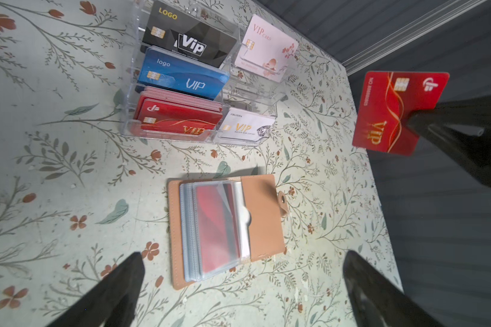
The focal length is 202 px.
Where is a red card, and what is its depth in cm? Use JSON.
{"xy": [396, 107], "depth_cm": 17.8}
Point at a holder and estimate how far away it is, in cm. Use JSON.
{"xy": [262, 210], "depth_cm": 28.5}
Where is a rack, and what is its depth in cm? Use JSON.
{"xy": [172, 134], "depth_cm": 23.7}
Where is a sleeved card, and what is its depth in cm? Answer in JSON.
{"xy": [216, 226], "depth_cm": 23.7}
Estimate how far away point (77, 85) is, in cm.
20.0
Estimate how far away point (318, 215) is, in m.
0.400
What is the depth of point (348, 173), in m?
0.526
